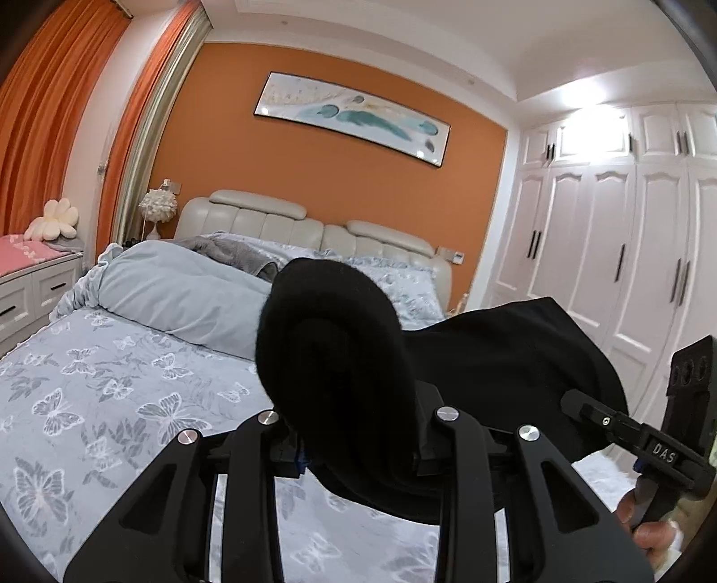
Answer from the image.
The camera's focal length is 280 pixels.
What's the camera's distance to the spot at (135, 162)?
4.0 feet
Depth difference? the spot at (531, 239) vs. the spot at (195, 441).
5.8 feet
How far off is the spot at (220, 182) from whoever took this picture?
5.4 feet
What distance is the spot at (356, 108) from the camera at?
5.6 feet
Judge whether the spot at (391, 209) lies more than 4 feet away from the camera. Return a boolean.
True
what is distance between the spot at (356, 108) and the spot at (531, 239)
5.4 feet
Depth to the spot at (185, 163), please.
5.1 feet
